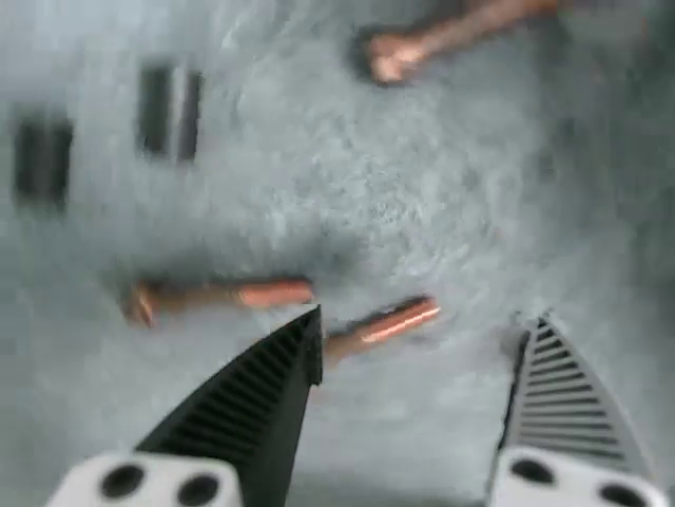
is the copper bolt near 378,323 further away than 470 mm from cam -> no
What's the camera's distance to pixel 192,295 (mm)? -> 191 mm
How far off is pixel 524,286 from whoever took this picture (mm)? -> 180 mm
Pixel 71,284 — depth (mm)? -> 200 mm
Please compute the straight-line distance between the copper bolt near 378,323 and pixel 140,129. (in mm) -> 116 mm
Looking at this photo, what's the depth of pixel 140,129 (mm)? -> 175 mm
